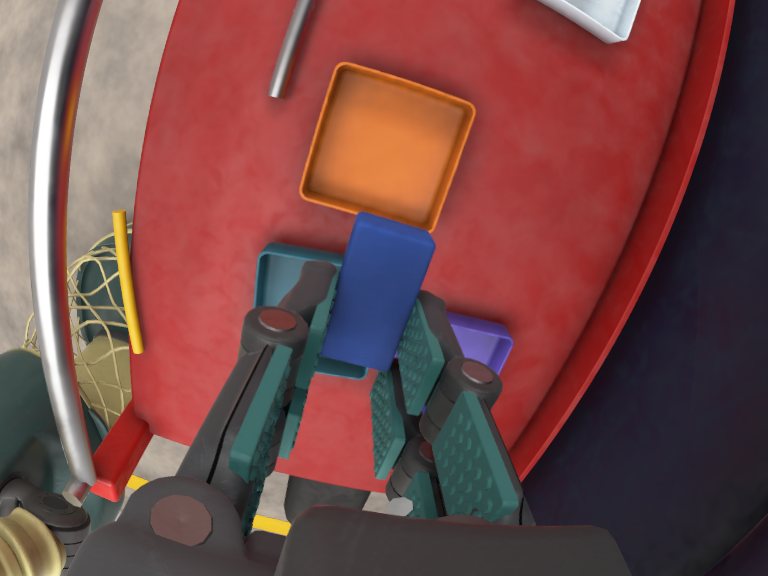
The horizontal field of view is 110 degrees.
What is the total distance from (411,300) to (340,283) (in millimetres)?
23

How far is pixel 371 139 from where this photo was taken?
0.361 m

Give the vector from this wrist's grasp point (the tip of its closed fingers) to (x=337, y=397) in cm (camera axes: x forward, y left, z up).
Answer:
(34.9, 4.8, -11.1)

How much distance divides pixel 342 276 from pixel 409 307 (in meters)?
0.024

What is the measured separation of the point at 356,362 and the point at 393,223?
0.161 feet

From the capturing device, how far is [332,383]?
47.4cm

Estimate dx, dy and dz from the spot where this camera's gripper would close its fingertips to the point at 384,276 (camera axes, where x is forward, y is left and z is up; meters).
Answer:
(-0.009, -0.010, 0.029)

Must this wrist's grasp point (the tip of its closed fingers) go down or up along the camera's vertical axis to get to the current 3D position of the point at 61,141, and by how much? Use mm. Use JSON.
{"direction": "up", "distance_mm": 133}

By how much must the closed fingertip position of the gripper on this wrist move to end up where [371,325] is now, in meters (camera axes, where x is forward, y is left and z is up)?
(-0.002, -0.006, 0.013)

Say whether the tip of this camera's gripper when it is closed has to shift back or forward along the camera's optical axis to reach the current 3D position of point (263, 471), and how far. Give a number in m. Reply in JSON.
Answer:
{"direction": "back", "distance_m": 0.042}

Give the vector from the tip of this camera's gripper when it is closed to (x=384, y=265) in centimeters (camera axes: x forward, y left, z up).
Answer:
(-1.0, -1.0, 3.2)

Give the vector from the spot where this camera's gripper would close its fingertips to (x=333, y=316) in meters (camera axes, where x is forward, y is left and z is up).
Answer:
(-0.004, 0.007, 0.016)

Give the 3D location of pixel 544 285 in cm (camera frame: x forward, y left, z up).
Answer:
(43.2, -18.3, 0.3)

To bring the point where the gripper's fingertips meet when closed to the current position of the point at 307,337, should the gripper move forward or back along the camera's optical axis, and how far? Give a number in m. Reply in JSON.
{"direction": "back", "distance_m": 0.042}

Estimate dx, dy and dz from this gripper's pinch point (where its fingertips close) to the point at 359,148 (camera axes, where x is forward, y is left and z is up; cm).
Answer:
(23.0, 1.4, 15.8)

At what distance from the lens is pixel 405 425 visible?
0.121m

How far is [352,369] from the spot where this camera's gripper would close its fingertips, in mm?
317

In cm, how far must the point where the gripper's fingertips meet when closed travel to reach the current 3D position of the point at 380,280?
3.0

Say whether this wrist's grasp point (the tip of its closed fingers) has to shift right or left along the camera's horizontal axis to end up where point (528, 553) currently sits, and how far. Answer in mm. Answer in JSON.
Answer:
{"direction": "right", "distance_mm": 21}

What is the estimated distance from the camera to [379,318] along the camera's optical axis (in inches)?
5.12
